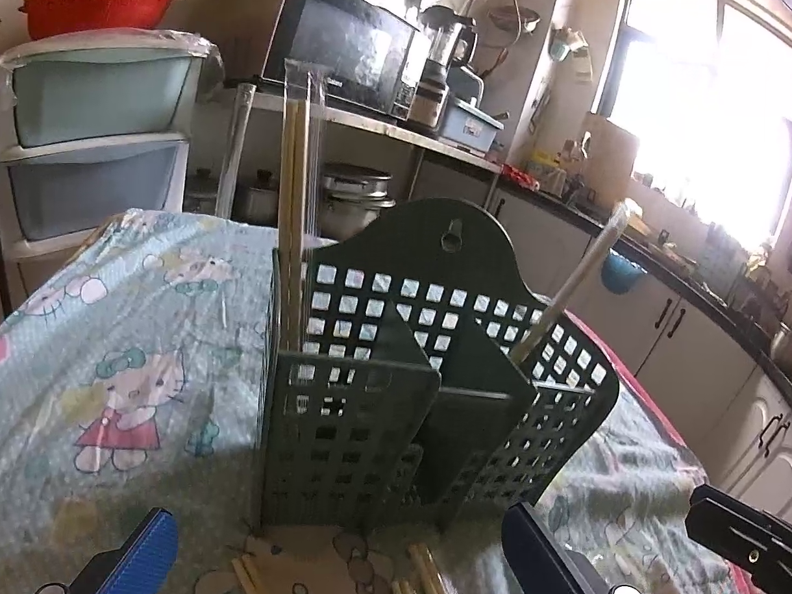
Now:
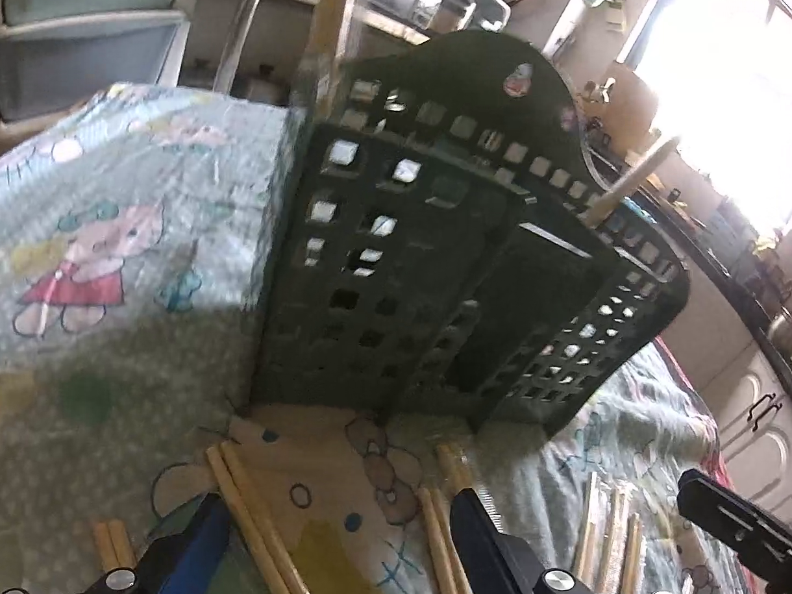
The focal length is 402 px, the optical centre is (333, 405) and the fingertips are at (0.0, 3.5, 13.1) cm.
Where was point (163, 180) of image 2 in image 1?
[179, 324]
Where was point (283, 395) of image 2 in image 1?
[285, 518]
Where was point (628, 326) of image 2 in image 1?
[564, 431]
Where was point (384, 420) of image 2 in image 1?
[365, 531]
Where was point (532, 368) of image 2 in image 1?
[481, 479]
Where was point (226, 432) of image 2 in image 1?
[245, 548]
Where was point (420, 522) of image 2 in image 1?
out of view
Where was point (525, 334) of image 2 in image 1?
[467, 456]
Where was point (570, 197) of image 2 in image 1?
[514, 320]
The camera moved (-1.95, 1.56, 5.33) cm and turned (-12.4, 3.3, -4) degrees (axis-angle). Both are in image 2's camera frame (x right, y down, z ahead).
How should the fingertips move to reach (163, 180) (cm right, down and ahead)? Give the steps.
Same point in image 1: (179, 324)
Lens distortion: too large to triangulate
Depth by eye: about 23.1 cm
Right of the camera: about -11.9 cm
Down from the camera: about -15.8 cm
Offset = (right, down, depth) - fingertips = (-11.9, -15.8, 23.1) - (0.0, 3.5, 13.1) = (-11.9, -19.3, 10.0) cm
Between the fingers? no
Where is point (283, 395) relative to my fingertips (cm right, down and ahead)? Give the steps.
Same point in image 1: (285, 518)
Lens distortion: too large to triangulate
Depth by eye: about 14.9 cm
Right of the camera = (x - centre x) * depth / focal length = (283 - 333) * 14.9 / 402 = -1.9 cm
Down from the camera = (y - centre y) * depth / focal length = (395 - 405) * 14.9 / 402 = -0.4 cm
Offset = (right, down, depth) - fingertips = (-1.9, -0.4, 14.9) - (0.0, 3.5, 13.1) = (-1.9, -3.9, 1.8) cm
Between the fingers? no
